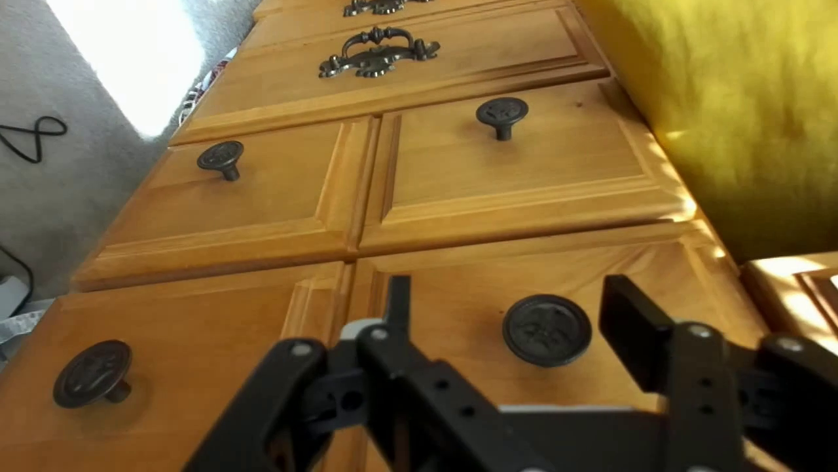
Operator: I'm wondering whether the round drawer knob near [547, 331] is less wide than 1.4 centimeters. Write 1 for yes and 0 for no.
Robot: 0
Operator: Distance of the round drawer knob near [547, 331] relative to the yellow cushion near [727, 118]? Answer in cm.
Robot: 18.2 centimeters
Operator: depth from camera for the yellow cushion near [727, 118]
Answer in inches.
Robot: 10.5 inches
